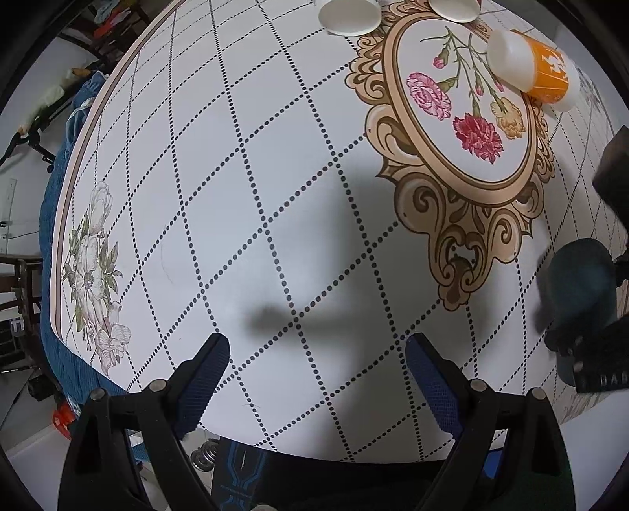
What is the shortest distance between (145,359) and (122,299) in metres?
0.06

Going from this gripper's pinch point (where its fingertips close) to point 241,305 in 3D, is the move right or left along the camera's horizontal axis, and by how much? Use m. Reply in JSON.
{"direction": "left", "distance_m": 0.051}

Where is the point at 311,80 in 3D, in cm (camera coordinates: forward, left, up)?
(14.9, 0.4, 14.8)

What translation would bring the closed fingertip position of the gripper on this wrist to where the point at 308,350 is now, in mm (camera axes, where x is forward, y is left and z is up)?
(25, 5, -21)

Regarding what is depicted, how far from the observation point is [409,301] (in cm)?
15.0

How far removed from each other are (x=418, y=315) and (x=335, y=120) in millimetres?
148

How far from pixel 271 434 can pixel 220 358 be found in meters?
0.11

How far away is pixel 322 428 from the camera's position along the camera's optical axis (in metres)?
0.16

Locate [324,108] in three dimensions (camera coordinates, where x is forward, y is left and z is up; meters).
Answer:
(0.149, -0.006, 0.117)

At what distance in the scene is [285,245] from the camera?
0.15 meters

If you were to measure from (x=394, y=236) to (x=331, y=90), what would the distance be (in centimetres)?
12.2

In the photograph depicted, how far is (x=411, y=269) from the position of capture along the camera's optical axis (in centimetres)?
15.0

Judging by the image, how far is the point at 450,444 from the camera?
0.15m

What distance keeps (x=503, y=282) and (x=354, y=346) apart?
126mm

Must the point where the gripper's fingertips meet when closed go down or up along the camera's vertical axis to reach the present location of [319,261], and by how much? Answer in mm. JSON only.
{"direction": "up", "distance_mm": 38}

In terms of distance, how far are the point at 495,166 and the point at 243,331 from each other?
23.2 cm

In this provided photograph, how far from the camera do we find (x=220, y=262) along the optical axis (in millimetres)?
158

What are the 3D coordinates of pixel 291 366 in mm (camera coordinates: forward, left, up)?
(157, 17, -69)

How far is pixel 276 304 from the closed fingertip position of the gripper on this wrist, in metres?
0.04

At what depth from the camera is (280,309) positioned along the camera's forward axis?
0.511ft

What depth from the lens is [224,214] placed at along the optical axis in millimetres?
157

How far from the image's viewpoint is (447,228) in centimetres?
14.7
